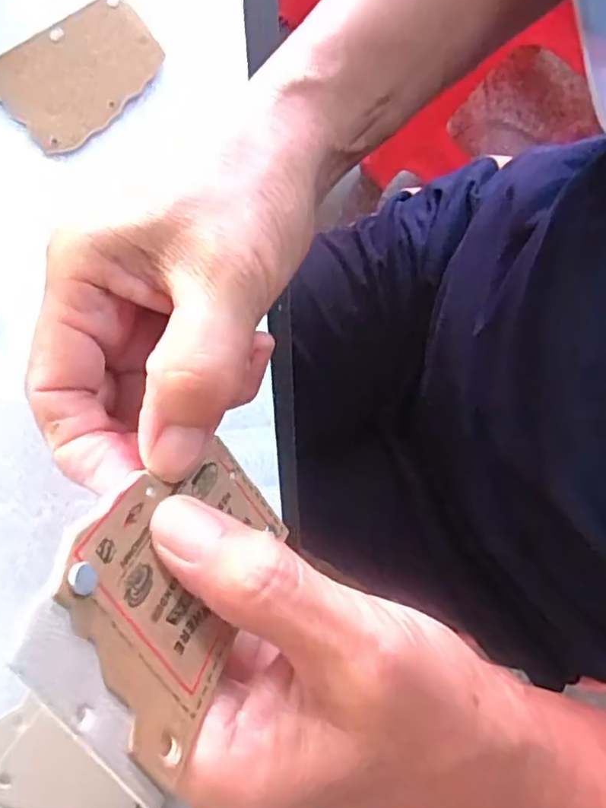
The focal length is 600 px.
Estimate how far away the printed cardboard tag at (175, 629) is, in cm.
15.9
